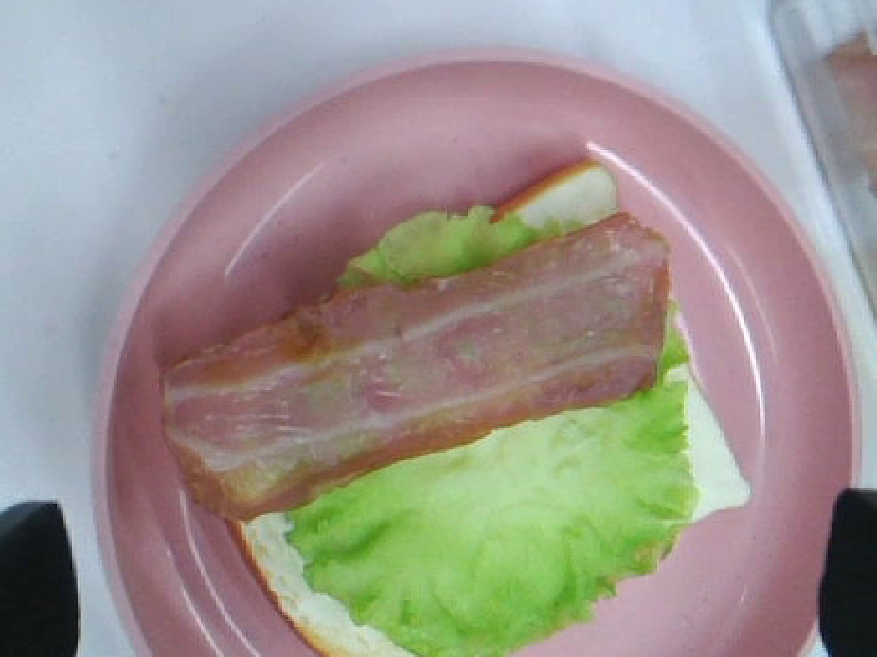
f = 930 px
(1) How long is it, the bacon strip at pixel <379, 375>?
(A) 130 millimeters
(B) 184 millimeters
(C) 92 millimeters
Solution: A
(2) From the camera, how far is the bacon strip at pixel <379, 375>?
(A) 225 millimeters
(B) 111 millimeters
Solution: A
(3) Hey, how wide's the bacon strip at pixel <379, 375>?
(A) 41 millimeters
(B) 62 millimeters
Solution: A
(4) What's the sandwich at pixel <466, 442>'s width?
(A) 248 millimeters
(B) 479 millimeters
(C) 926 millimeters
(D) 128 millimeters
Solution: D
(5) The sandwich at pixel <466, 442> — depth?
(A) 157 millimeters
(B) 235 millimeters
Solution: B
